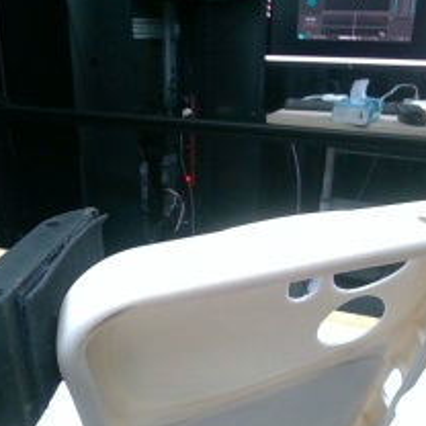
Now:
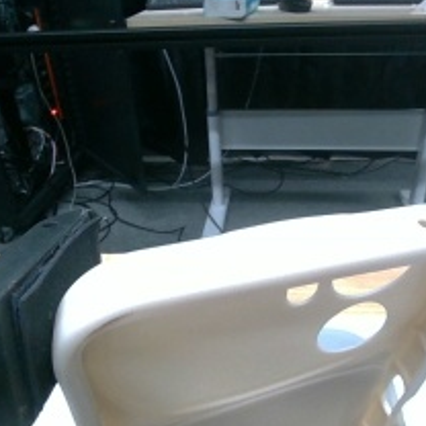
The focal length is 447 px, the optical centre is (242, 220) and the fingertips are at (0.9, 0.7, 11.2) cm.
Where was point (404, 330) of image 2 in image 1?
[403, 325]
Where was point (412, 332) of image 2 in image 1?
[410, 327]
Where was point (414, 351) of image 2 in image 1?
[412, 345]
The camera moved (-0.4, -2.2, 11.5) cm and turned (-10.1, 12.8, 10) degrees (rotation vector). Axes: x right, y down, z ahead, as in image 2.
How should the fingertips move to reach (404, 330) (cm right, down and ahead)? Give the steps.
Match in image 1: (403, 325)
Lens distortion: small
Without the rotation = (403, 325) rotated by (10.1, -12.8, -10) degrees = (303, 222)
Disparity in y = 222 - 330 = -108 px
Pixels from centre = 222 - 220 = 2 px
Depth = (focal length * move down - pixels from centre * move ahead) / disparity = (447 * (-2.2) - 2 * 11.5) / (-108) = (-983.4 - 23) / (-108) = -1006.4 / (-108) = 9.3 cm
Right of the camera = (x - centre x) * depth / focal length = (404 - 242) * 9.3 / 447 = 3.4 cm
Down from the camera = (y - centre y) * depth / focal length = (330 - 220) * 9.3 / 447 = 2.3 cm
Offset = (right, down, depth) - fingertips = (3.4, 2.3, 9.3) - (0.9, 0.7, 11.2) = (2.5, 1.6, -1.9) cm
Would closing now pinch that exact spot? maybe
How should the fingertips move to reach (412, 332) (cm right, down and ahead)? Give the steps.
Match in image 1: (410, 327)
Lens distortion: small
Without the rotation = (410, 327) rotated by (10.1, -12.8, -10) degrees = (309, 223)
Disparity in y = 223 - 332 = -109 px
Pixels from centre = 223 - 220 = 3 px
Depth = (focal length * move down - pixels from centre * move ahead) / disparity = (447 * (-2.2) - 3 * 11.5) / (-109) = (-983.4 - 34.5) / (-109) = -1017.9 / (-109) = 9.3 cm
Right of the camera = (x - centre x) * depth / focal length = (412 - 242) * 9.3 / 447 = 3.5 cm
Down from the camera = (y - centre y) * depth / focal length = (332 - 220) * 9.3 / 447 = 2.3 cm
Offset = (right, down, depth) - fingertips = (3.5, 2.3, 9.3) - (0.9, 0.7, 11.2) = (2.6, 1.6, -1.9) cm
Would closing now pinch that exact spot? maybe
